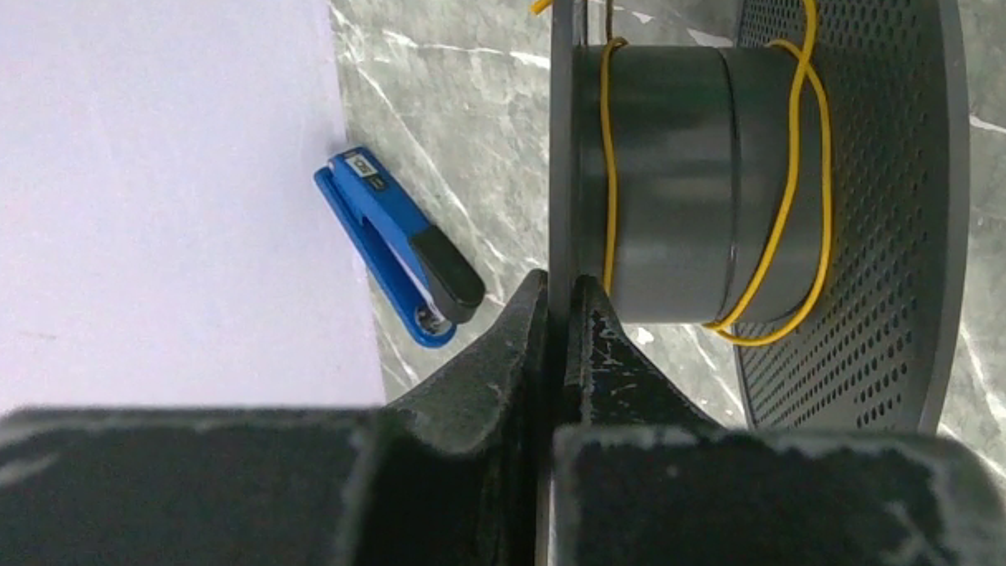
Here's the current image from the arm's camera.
Q1. If the black perforated plastic spool and the blue stapler got mixed up and traded places, where would the blue stapler sit relative to the black perforated plastic spool afterward, right or left?
A1. Right.

Q2. If a cursor moved straight across the picture from right to left, would it pass the black perforated plastic spool before the blue stapler?
A2. Yes.

Q3. Suppose a cable pulls the blue stapler and the black perforated plastic spool toward the lens at the same speed. Does the blue stapler arrive first?
A3. No.

Q4. If a second camera were placed far out along the first camera's view direction, facing back at it, which object would it see as closer, the blue stapler or the black perforated plastic spool?
A4. The blue stapler.

